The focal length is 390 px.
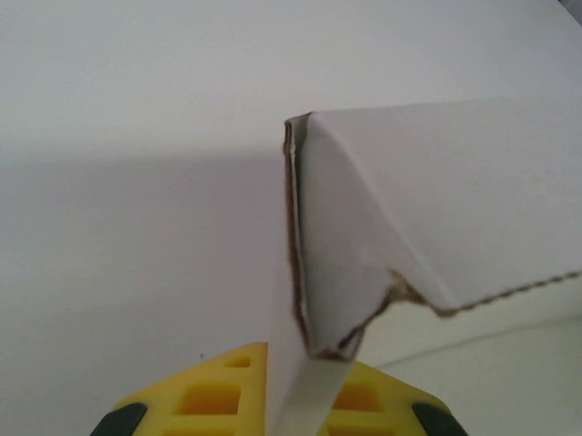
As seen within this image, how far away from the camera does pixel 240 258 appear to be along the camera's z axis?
0.208m

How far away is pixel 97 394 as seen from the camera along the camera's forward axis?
15.6 cm

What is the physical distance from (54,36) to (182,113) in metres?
0.095

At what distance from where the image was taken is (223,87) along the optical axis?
26.8cm

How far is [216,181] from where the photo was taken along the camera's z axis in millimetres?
227

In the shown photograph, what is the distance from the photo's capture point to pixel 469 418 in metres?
0.206

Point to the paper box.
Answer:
[452, 198]

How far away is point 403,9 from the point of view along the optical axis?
41.8cm

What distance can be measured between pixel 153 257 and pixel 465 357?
0.181 metres

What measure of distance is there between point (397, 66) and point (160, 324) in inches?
11.95

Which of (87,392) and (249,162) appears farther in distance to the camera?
(249,162)

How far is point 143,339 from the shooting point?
6.77 inches

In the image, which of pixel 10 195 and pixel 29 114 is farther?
pixel 29 114

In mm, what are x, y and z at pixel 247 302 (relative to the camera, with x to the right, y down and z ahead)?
(-22, 43, 197)

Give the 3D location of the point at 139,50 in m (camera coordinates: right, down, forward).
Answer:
(-0.102, -0.114, 0.259)

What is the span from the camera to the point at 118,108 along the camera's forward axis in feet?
0.753

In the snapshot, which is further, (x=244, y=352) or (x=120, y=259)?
(x=120, y=259)

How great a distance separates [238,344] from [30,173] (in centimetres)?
13.5
